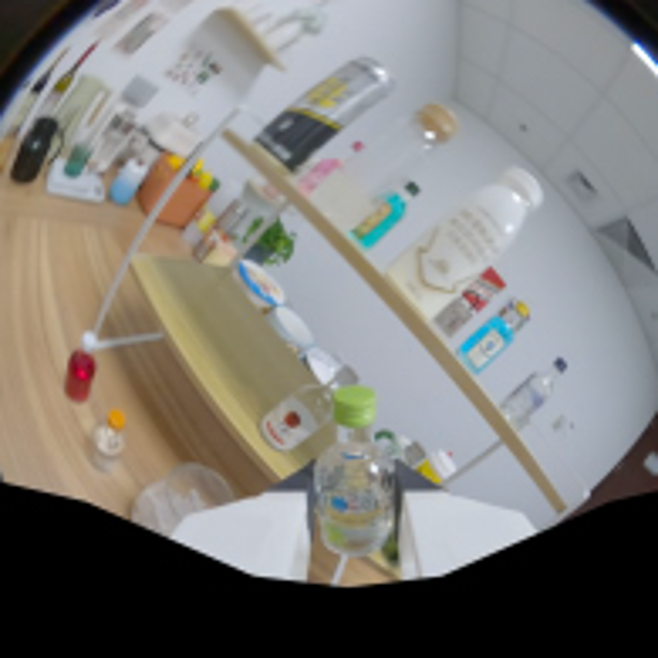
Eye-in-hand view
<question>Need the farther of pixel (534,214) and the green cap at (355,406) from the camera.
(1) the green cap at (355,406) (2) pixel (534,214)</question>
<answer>(2)</answer>
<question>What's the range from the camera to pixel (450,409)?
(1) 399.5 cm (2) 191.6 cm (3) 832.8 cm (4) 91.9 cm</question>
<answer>(2)</answer>
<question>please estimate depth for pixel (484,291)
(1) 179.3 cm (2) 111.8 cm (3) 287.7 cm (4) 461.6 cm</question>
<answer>(1)</answer>
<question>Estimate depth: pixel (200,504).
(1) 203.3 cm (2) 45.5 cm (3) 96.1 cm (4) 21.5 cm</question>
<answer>(4)</answer>
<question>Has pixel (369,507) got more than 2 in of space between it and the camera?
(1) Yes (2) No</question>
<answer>(1)</answer>
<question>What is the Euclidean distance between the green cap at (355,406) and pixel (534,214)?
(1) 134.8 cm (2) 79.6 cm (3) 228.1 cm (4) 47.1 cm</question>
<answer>(3)</answer>
